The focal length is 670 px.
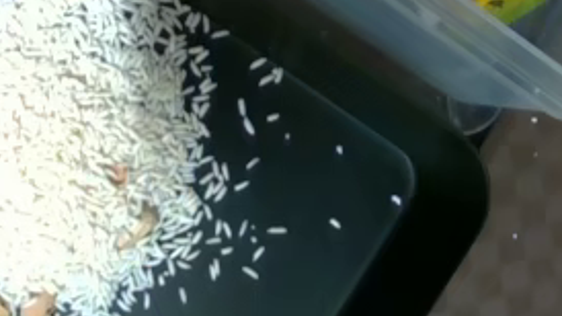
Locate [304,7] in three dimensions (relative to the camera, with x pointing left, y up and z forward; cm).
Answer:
(-0.8, 5.1, 22.8)

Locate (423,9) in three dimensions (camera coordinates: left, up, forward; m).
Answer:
(-0.034, 0.036, 0.163)

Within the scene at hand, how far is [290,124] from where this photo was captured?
0.26 m

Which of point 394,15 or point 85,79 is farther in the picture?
point 85,79

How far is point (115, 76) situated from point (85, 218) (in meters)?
0.05

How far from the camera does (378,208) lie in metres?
0.27

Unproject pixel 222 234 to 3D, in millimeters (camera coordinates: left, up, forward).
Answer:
(23, -29, 254)

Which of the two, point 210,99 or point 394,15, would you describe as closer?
point 394,15

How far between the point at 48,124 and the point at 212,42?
2.62 inches

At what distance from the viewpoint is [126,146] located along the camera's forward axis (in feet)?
0.80

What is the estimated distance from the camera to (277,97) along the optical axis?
255 mm

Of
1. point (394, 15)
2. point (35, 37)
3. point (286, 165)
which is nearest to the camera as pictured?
point (394, 15)

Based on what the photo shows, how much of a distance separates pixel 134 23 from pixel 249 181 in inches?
2.84

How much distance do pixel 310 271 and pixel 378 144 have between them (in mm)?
57

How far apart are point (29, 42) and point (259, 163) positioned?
0.308 feet

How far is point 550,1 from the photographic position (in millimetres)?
265

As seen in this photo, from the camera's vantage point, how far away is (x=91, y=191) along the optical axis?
0.24m

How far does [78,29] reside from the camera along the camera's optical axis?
23.6 centimetres

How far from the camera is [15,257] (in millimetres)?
237

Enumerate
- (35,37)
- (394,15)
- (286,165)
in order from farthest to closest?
(286,165), (35,37), (394,15)

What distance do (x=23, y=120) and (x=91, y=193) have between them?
3.5 cm

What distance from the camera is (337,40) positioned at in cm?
23.5
